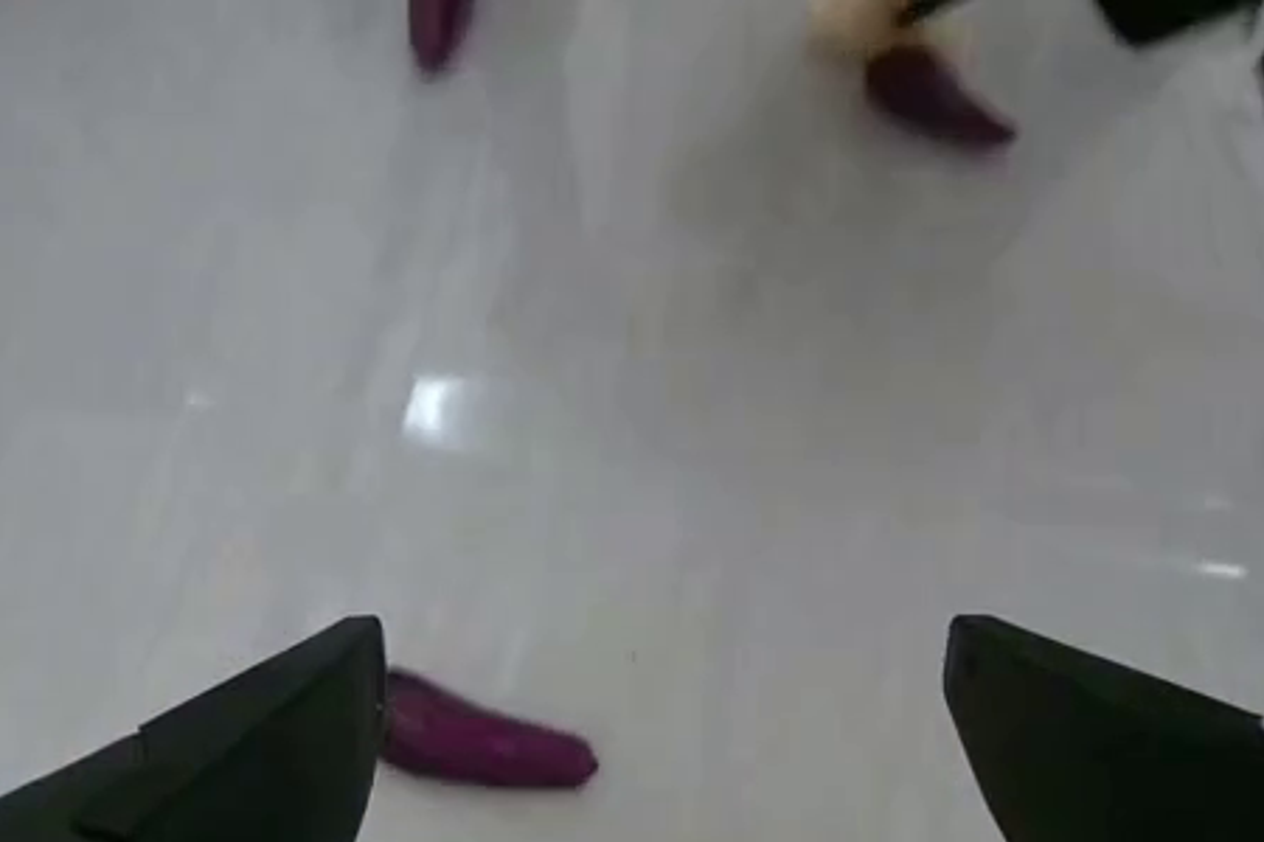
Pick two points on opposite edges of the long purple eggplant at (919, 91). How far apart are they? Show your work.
Real span ≈ 5.2 cm
Edge pixels: (881, 54), (980, 150)
Span in pixels = √((980 - 881)² + (150 - 54)²) = 138 px
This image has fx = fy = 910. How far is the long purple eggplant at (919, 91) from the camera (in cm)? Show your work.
Distance = focal length · real span / span in pixels = 910 · 5.2 / 138 = 34.3 cm
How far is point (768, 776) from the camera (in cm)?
23.2
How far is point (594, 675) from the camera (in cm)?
23.8
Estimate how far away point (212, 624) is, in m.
0.233
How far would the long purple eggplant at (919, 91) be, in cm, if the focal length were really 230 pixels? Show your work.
Distance = focal length · real span / span in pixels = 230 · 5.2 / 138 = 8.7 cm
